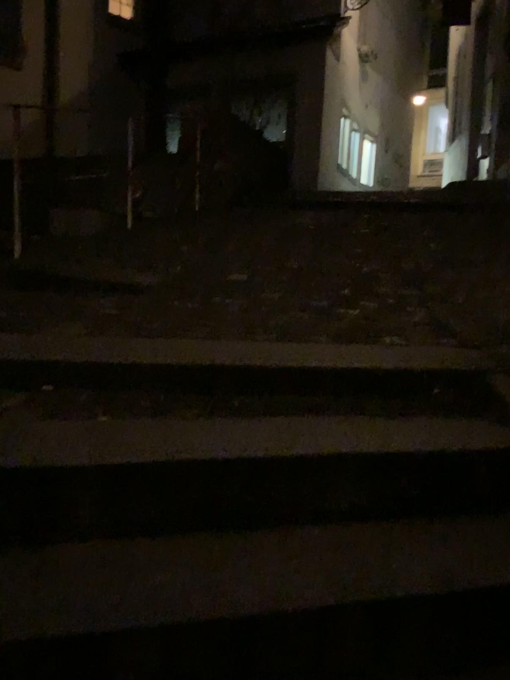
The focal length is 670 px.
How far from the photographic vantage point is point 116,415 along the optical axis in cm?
168

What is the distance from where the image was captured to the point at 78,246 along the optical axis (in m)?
4.06

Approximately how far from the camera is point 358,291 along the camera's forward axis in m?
3.17

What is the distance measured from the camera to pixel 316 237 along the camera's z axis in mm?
4538

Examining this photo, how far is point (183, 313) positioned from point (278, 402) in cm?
92

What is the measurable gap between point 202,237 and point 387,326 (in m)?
2.10

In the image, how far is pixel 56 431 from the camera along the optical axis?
1549mm

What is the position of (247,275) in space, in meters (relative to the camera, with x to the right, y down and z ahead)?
(-0.04, -0.33, 3.41)

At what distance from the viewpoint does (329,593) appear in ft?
4.15

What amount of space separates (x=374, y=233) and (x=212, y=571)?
3709mm

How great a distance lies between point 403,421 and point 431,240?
2.86m

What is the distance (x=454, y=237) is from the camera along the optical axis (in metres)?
4.52

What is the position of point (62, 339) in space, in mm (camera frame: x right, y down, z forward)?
(-642, -3, 2231)

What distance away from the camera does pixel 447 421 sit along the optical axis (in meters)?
1.83

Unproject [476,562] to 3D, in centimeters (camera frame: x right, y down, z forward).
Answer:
(46, 46, 140)

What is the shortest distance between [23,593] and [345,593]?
59 cm

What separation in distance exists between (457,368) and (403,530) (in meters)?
0.83

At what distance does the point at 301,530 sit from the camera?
147 centimetres
